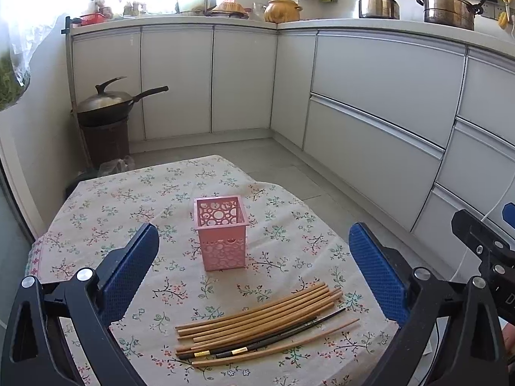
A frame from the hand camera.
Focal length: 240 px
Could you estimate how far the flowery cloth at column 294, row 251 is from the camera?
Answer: Close to 40.6 centimeters.
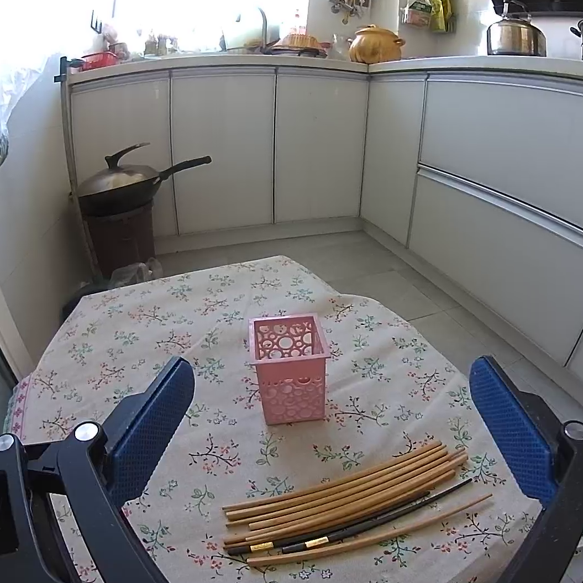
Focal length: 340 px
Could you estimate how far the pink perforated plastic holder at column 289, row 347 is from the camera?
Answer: Close to 38.6 centimeters.
